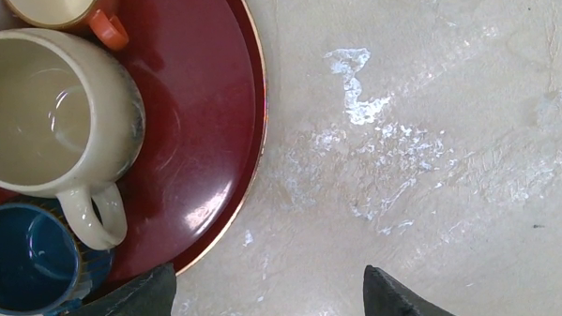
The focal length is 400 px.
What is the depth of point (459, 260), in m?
0.33
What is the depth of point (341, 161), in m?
0.31
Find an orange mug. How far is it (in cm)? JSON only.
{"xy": [69, 6], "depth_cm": 24.8}
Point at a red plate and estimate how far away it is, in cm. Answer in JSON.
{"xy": [191, 55], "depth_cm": 29.5}
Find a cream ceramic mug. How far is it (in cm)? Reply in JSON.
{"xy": [42, 120], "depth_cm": 28.7}
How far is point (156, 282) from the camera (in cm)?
12.6
